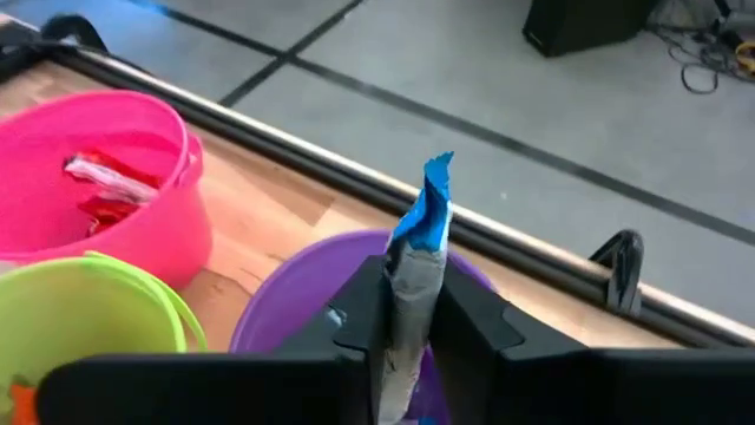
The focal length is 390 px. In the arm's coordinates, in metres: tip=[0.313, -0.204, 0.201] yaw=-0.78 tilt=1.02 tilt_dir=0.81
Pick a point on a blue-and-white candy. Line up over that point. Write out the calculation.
Blue-and-white candy: pixel (421, 255)
Going straight down, the gripper lands at: (412, 276)
Gap right in the picture ≈ 0.000 m
Gap up in the picture ≈ -0.010 m, after correcting for the viewing angle (in raw pixels, the point is above the landing spot)
Picture right, in the arm's axes = (cos(yaw), sin(yaw)) = (cos(-0.78), sin(-0.78)) = (0.711, -0.703)
Picture up, in the arm's axes = (-sin(yaw), cos(yaw)) = (0.703, 0.711)
Move = gap right × picture right + gap up × picture up = 0.000 × (0.711, -0.703) + (-0.010) × (0.703, 0.711) = (-0.007, -0.007) m
Goal = tip + move = (0.313, -0.204) + (-0.007, -0.007) = (0.306, -0.211) m
Length of the move = √((-0.007)² + (-0.007)²) = 0.010 m
Lined up before the move (within 0.02 m)? 0.010 < 0.02, so yes
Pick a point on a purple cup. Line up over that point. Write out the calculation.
Purple cup: pixel (295, 300)
Going straight down, the gripper lands at: (412, 276)
Gap right in the picture ≈ -0.061 m
Gap up in the picture ≈ 0.046 m, after correcting for the viewing angle (in raw pixels, the point is below the landing spot)
Picture right, in the arm's axes = (cos(yaw), sin(yaw)) = (cos(-0.78), sin(-0.78)) = (0.711, -0.703)
Picture up, in the arm's axes = (-sin(yaw), cos(yaw)) = (0.703, 0.711)
Move = gap right × picture right + gap up × picture up = -0.061 × (0.711, -0.703) + 0.046 × (0.703, 0.711) = (-0.011, 0.076) m
Goal = tip + move = (0.313, -0.204) + (-0.011, 0.076) = (0.302, -0.128) m
Length of the move = √((-0.011)² + 0.076²) = 0.077 m
Lined up before the move (within 0.02 m)? 0.077 ≥ 0.02, so no
